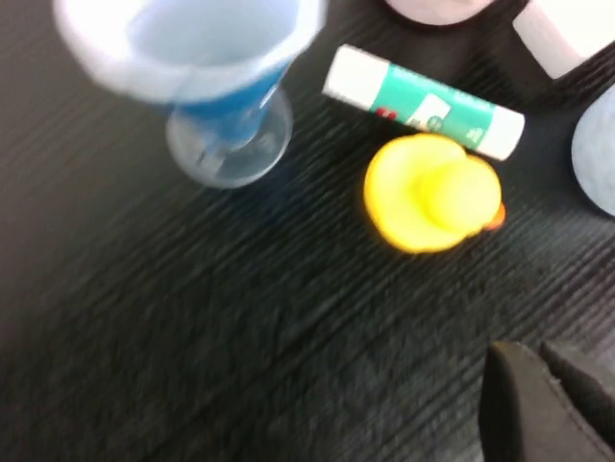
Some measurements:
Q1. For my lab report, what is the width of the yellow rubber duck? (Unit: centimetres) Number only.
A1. 5.0

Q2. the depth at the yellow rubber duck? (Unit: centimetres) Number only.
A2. 21.7

